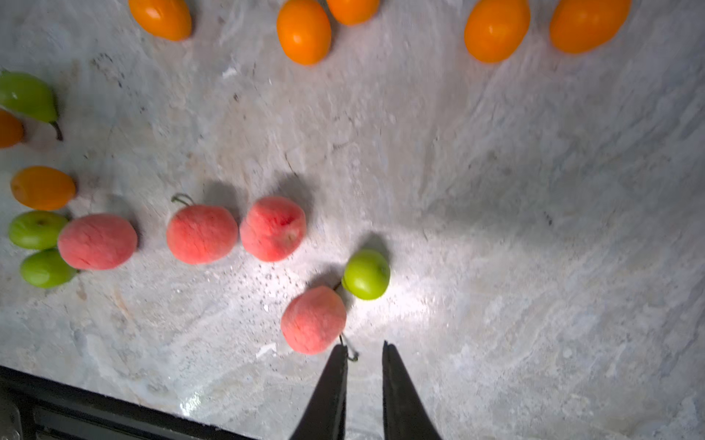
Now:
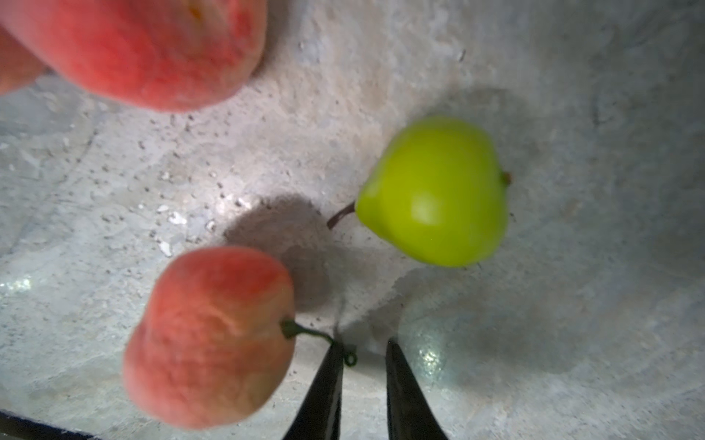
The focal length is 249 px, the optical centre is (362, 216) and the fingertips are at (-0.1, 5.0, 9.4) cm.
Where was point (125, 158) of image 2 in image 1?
[253, 272]
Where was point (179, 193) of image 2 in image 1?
[273, 282]
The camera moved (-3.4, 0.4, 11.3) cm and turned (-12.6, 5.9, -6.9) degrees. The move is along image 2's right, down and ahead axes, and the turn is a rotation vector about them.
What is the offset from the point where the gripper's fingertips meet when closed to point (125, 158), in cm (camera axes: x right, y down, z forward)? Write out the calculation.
In image 1: (253, 272)
Lens distortion: small
Without the rotation = (253, 272) rotated by (12.6, -5.9, 6.9) degrees = (220, 202)
Disparity in x = 220 - 125 = 95 px
Pixels from centre = 220 - 362 = -142 px
Depth = (focal length * move right - pixels from centre * move ahead) / disparity = (249 * (-3.4) - (-142) * 11.3) / 95 = (-846.6 - (-1604.6)) / 95 = 758 / 95 = 8.0 cm
Right of the camera ≈ -7.7 cm
Down from the camera ≈ -1.7 cm
From the fingertips = (right, down, depth) - fingertips = (-7.7, -1.7, 8.0) - (-0.1, 5.0, 9.4) = (-7.6, -6.7, -1.4) cm
Would the fingertips close on that exact spot? no
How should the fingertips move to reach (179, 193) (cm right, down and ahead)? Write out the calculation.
In image 1: (273, 282)
Lens distortion: small
Without the rotation = (273, 282) rotated by (12.6, -5.9, 6.9) degrees = (242, 215)
Disparity in x = 242 - 179 = 63 px
Pixels from centre = 242 - 362 = -120 px
Depth = (focal length * move right - pixels from centre * move ahead) / disparity = (249 * (-3.4) - (-120) * 11.3) / 63 = (-846.6 - (-1356)) / 63 = 509.4 / 63 = 8.1 cm
Right of the camera = (x - centre x) * depth / focal length = (179 - 362) * 8.1 / 249 = -6.0 cm
Down from the camera = (y - centre y) * depth / focal length = (193 - 216) * 8.1 / 249 = -0.7 cm
From the fingertips = (right, down, depth) - fingertips = (-6.0, -0.7, 8.1) - (-0.1, 5.0, 9.4) = (-5.9, -5.7, -1.3) cm
Would the fingertips close on that exact spot? no
